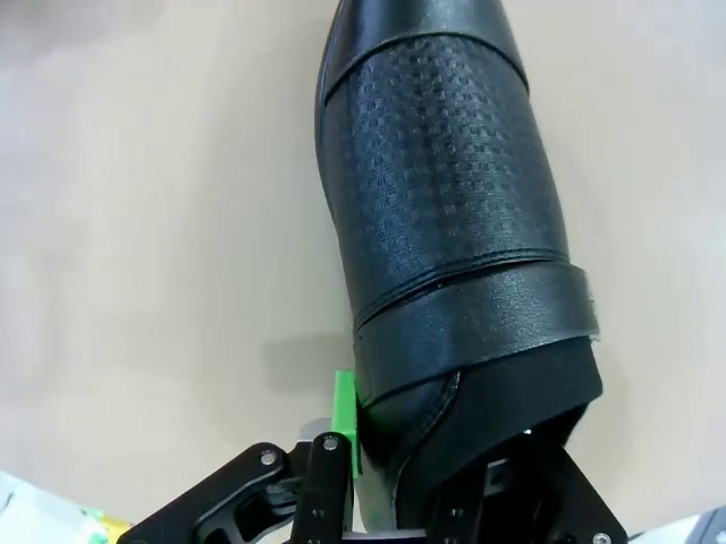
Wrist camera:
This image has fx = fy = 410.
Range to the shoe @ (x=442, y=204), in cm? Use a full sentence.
The shoe @ (x=442, y=204) is at a depth of 9.8 cm.

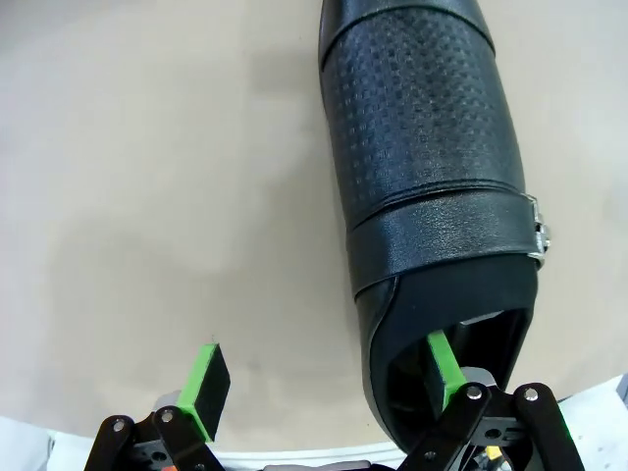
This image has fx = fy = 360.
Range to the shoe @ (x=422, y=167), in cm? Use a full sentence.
The shoe @ (x=422, y=167) is at a depth of 11.1 cm.

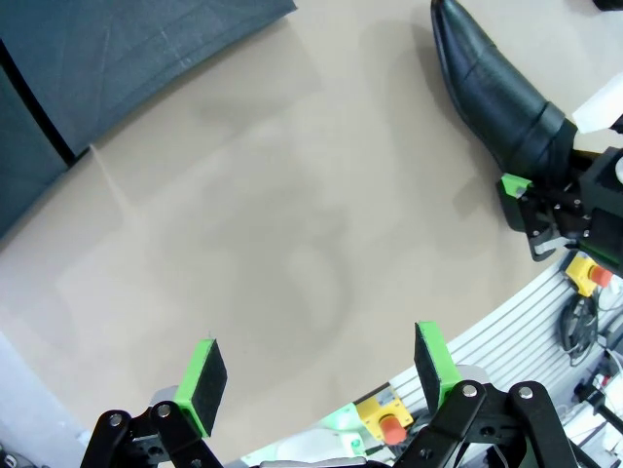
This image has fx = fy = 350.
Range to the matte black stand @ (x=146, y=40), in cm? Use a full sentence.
The matte black stand @ (x=146, y=40) is at a depth of 21.5 cm.

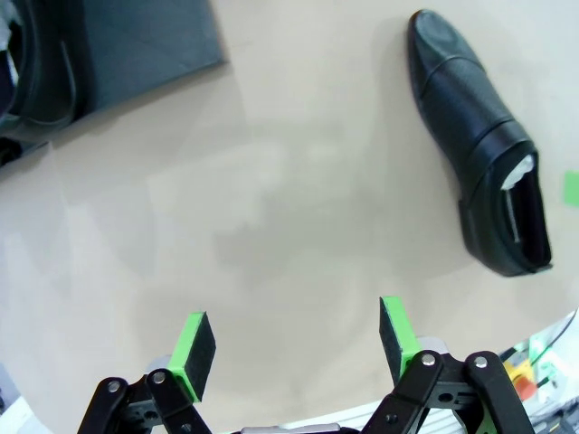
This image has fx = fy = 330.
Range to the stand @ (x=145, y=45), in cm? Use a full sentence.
The stand @ (x=145, y=45) is at a depth of 22.2 cm.

